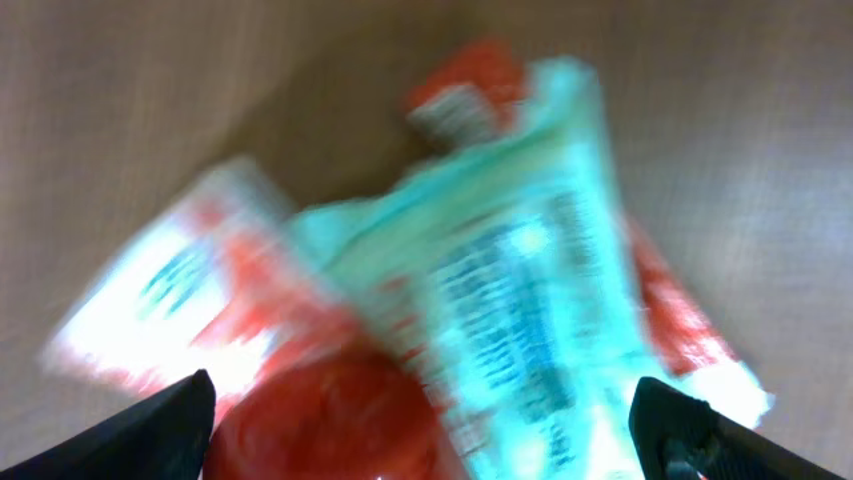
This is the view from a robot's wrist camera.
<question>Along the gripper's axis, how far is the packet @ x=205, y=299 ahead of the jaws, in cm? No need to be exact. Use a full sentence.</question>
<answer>Depth-wise, along the approach, the packet @ x=205, y=299 lies in front of the fingers by 5 cm.</answer>
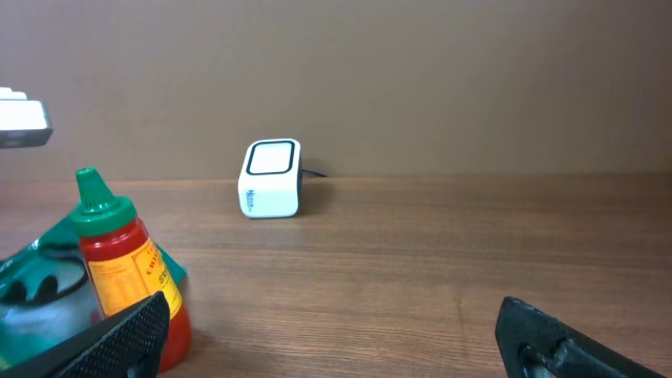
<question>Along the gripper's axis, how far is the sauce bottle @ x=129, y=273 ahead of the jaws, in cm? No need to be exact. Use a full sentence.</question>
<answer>Depth-wise, along the approach, the sauce bottle @ x=129, y=273 lies in front of the fingers by 14 cm.</answer>
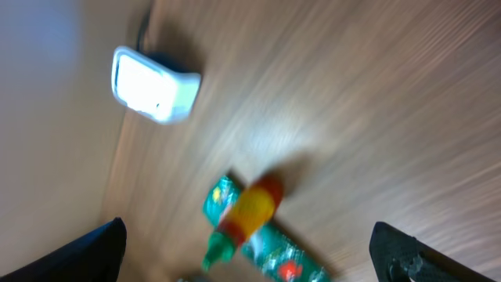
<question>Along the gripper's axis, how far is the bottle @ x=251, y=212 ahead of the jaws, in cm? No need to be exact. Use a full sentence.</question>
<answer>Depth-wise, along the approach, the bottle @ x=251, y=212 lies in front of the fingers by 22 cm.</answer>
